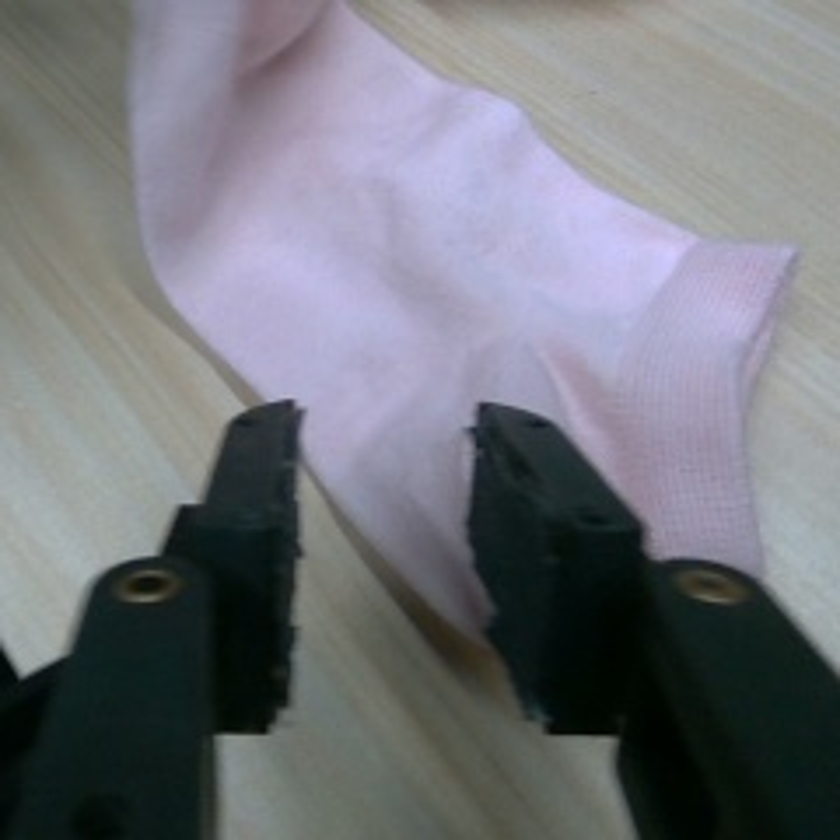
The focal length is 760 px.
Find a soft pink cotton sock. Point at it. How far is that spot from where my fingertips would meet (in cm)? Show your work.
Where the fingertips would meet: at (380, 463), depth ~ 11.2 cm
Soft pink cotton sock: at (400, 267), depth ~ 15.0 cm
Ahead = object depth - fingertip depth = 15.0 - 11.2 = 3.8 cm
Right of the fingertips ~ 0.7 cm
Down from the fingertips ~ -3.6 cm
Straight-line distance = sqrt(ahead**2 + right**2 + down**2) = sqrt(3.8**2 + 0.7**2 + (-3.6)**2) = 5.3 cm
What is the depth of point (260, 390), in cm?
14.5
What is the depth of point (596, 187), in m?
0.155
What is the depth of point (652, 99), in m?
0.163
